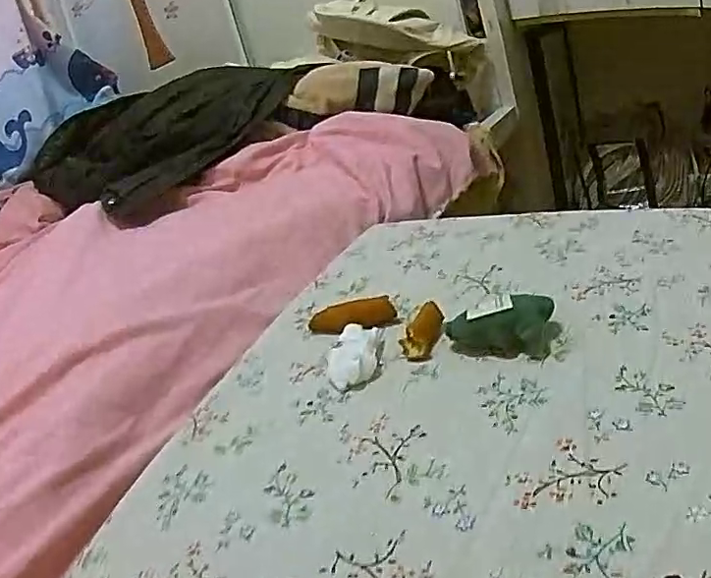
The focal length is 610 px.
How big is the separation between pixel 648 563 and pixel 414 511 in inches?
4.67

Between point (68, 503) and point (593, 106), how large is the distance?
175.1 centimetres

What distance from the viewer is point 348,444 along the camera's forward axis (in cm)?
34.9

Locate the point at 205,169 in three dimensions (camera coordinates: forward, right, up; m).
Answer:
(0.861, -0.221, 0.181)

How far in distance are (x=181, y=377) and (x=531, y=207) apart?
1130 millimetres

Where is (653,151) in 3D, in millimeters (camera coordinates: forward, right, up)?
(1433, 750, 397)

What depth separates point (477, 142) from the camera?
0.962 m

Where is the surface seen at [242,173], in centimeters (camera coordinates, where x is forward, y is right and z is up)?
(84.5, -16.3, 16.8)

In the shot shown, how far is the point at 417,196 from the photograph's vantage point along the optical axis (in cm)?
75.1

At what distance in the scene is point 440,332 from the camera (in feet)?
1.412

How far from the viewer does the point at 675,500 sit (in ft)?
0.761

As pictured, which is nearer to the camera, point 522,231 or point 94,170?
point 522,231

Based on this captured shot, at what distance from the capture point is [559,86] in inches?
62.32

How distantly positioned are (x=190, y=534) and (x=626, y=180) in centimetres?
145.3

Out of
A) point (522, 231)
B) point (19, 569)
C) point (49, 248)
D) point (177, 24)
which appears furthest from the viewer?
point (177, 24)

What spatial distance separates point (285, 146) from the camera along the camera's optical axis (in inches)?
34.63

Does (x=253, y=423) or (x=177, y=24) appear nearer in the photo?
(x=253, y=423)

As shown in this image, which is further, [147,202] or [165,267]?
[147,202]

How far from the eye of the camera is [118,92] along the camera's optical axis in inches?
66.21

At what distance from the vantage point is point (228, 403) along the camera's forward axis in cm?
43.1

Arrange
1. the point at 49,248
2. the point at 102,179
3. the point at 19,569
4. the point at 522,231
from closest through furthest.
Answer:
1. the point at 19,569
2. the point at 522,231
3. the point at 49,248
4. the point at 102,179

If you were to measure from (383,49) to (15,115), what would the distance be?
1014 millimetres

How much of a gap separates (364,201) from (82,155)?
920 mm
